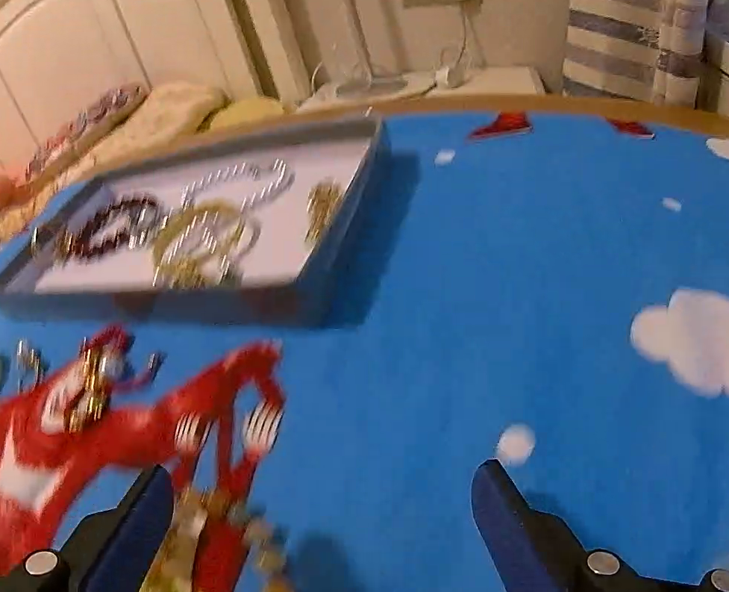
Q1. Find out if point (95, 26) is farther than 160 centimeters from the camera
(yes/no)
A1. no

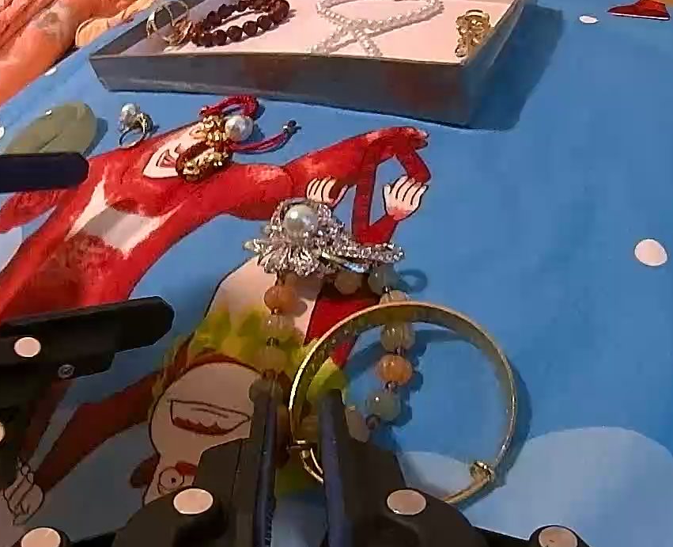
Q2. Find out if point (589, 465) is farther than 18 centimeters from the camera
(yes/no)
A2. no

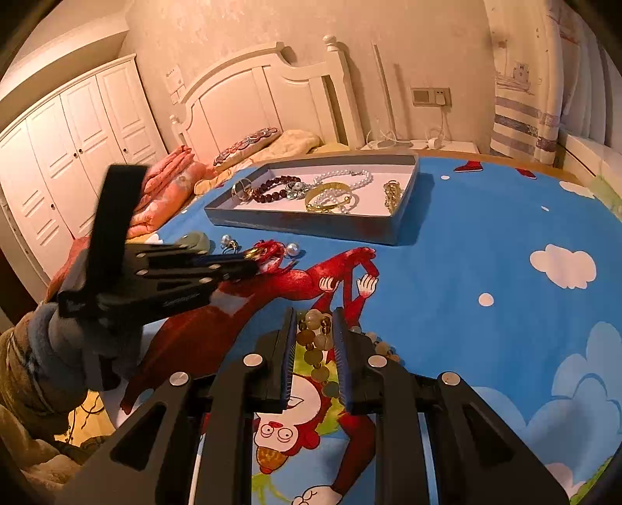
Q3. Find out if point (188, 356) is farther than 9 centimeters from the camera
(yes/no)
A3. yes

